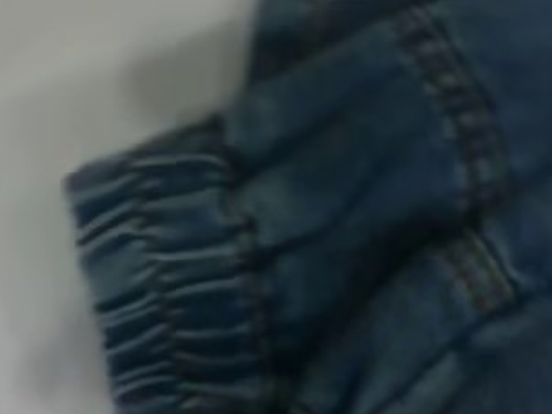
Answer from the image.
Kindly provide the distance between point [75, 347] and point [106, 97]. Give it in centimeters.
7.2 centimeters.
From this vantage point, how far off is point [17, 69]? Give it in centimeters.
32.4 centimeters.
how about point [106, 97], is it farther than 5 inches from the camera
Yep.
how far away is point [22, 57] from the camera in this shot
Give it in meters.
0.324 meters.
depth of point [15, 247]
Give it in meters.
0.320 meters.
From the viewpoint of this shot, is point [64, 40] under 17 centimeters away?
Nope.
